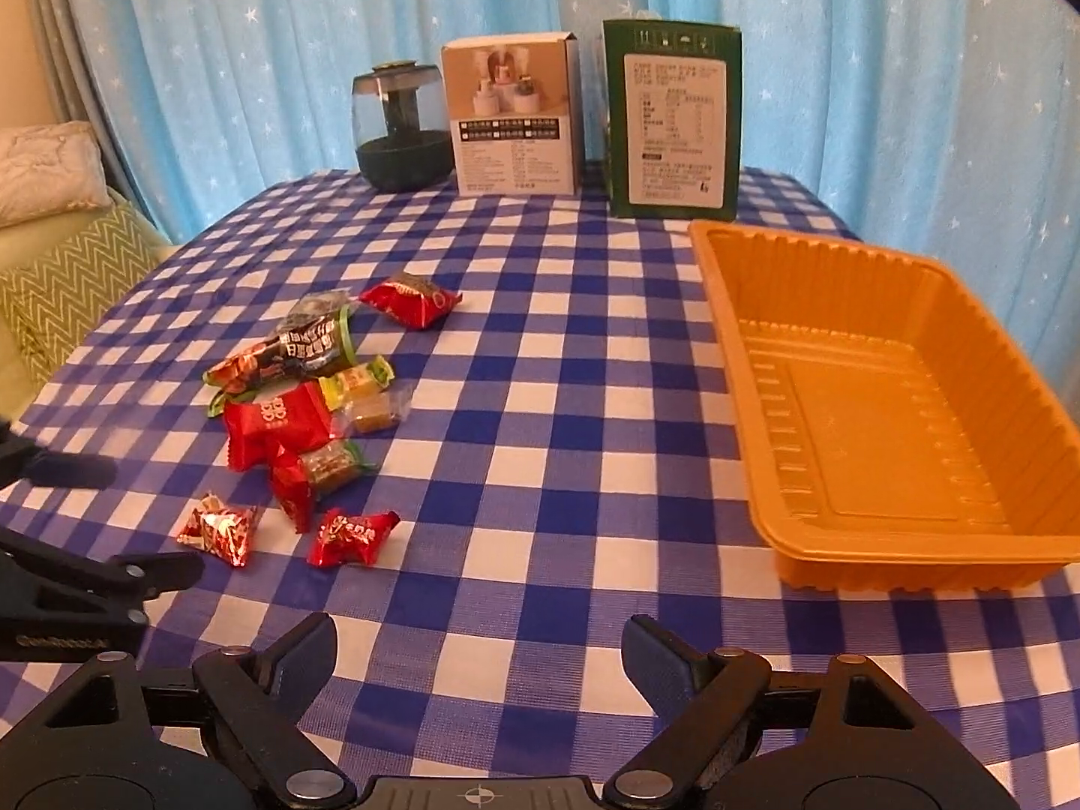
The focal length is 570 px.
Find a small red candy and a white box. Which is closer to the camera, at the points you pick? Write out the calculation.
Small red candy: at (352, 535), depth: about 24.0 cm
White box: at (517, 119), depth: about 50.1 cm
Comparison: 24.0 < 50.1
Closer to the camera: small red candy
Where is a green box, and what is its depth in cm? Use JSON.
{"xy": [675, 119], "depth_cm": 40.3}
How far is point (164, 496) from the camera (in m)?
0.298
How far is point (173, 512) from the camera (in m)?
0.288
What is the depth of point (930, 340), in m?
0.293
